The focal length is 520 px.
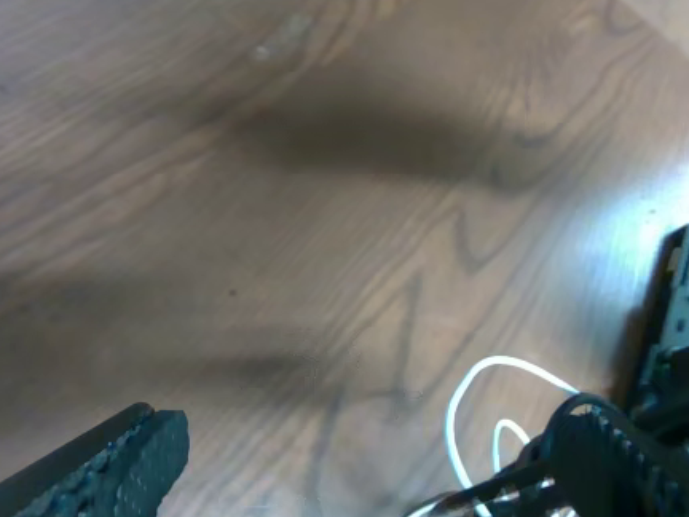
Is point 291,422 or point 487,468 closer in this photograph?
point 291,422

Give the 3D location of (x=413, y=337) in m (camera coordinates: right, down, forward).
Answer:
(0.052, 0.059, 0.384)

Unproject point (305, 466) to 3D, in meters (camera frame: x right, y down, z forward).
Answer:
(-0.024, 0.129, 0.322)

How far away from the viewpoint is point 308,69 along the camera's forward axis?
0.470 m

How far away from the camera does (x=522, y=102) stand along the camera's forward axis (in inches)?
21.65

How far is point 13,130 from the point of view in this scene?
358mm

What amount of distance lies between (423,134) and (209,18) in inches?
8.45

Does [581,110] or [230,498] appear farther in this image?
[581,110]

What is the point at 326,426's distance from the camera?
0.336 m

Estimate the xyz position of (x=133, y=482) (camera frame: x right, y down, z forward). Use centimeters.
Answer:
(-3.6, 3.8, 9.0)

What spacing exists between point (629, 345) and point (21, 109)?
516 mm

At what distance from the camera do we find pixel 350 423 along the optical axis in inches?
13.44

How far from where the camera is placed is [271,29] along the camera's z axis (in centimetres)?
47.7

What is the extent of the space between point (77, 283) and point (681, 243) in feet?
1.796

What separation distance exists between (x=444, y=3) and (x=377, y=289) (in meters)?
0.378

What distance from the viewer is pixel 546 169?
515 mm

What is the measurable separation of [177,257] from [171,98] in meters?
0.137

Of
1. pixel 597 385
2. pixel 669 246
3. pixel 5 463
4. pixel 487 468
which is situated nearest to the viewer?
pixel 5 463

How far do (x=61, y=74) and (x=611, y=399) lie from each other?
0.497m

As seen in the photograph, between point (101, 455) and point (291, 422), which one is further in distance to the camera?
point (291, 422)

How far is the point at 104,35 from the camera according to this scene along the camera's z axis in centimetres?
41.5

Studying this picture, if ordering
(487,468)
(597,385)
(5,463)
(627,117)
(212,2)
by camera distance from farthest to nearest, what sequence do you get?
1. (627,117)
2. (212,2)
3. (597,385)
4. (487,468)
5. (5,463)

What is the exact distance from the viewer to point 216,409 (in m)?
0.321
